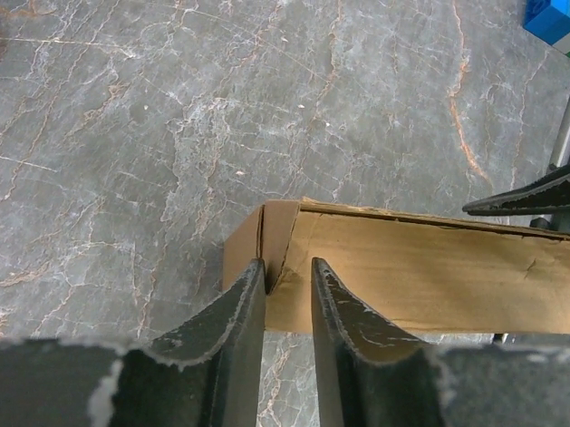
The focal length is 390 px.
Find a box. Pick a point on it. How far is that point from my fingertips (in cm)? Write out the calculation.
Where the fingertips would meet: pixel (287, 267), depth ~ 14.9 cm
Box: pixel (453, 276), depth ~ 18.1 cm
Forward = object depth - fingertip depth = 18.1 - 14.9 = 3.2 cm
Right of the fingertips ~ 7.7 cm
Down from the fingertips ~ 0.8 cm
Distance = sqrt(forward**2 + right**2 + down**2) = sqrt(3.2**2 + 7.7**2 + 0.8**2) = 8.4 cm
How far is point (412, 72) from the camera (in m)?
0.337
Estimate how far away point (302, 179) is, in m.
0.277
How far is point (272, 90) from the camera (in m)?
0.288
